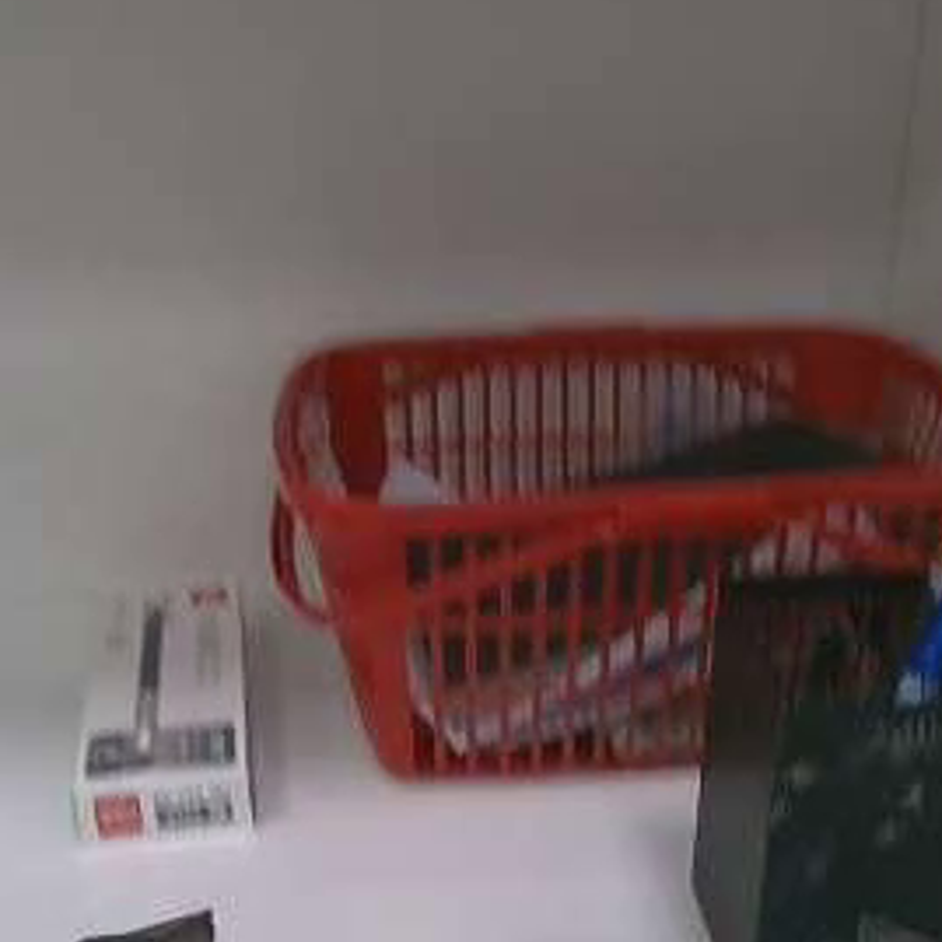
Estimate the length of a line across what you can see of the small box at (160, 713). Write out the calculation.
Physical size: about 5.8 cm
Endpoints: (83, 716), (247, 711)
Size in the image = sqrt((247 - 83)^2 + (716 - 711)^2) = 164 px
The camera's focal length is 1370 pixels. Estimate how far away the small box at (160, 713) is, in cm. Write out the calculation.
Distance from the camera = focal length * physical size / size in the image = 1370 * 5.8 / 164 = 48.5 cm
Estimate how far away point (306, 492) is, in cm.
42.0
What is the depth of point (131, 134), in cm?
52.4
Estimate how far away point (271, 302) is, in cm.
55.9
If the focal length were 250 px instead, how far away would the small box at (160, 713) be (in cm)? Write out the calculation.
Distance from the camera = focal length * physical size / size in the image = 250 * 5.8 / 164 = 8.8 cm
